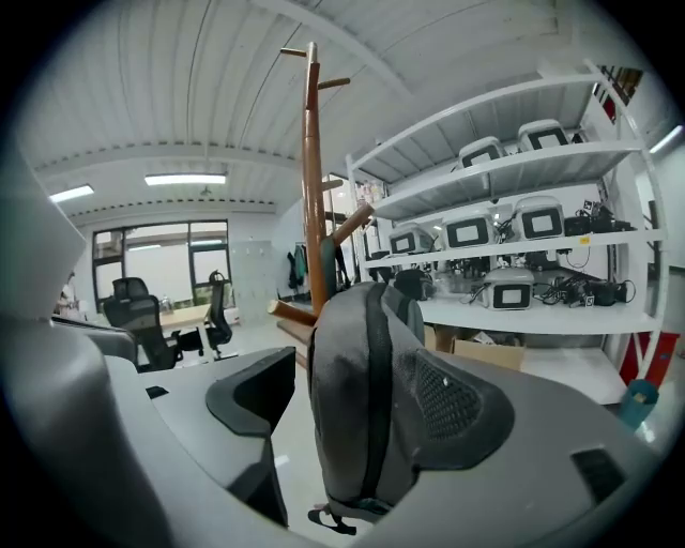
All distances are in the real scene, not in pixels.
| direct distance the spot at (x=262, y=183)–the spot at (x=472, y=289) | 370.5 cm |
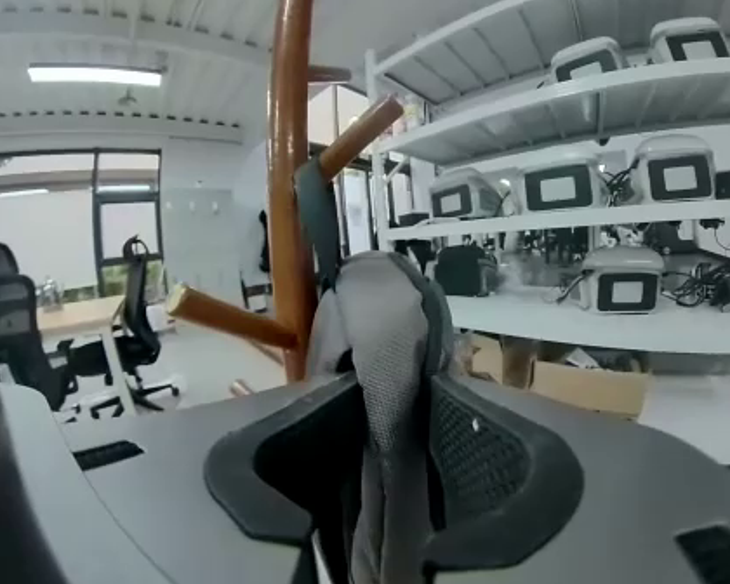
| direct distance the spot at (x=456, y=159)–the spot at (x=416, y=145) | 40.8 cm |
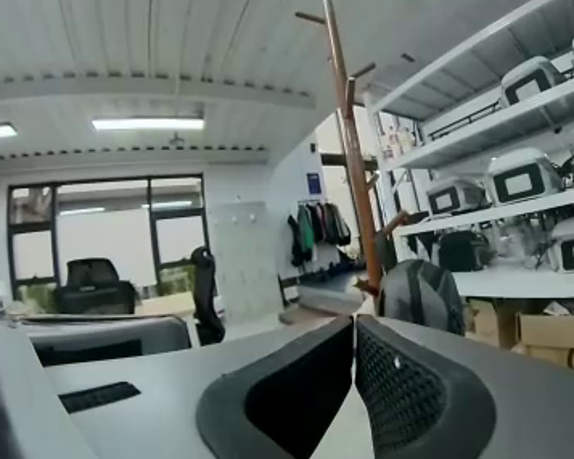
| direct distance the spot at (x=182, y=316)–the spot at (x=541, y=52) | 275.2 cm |
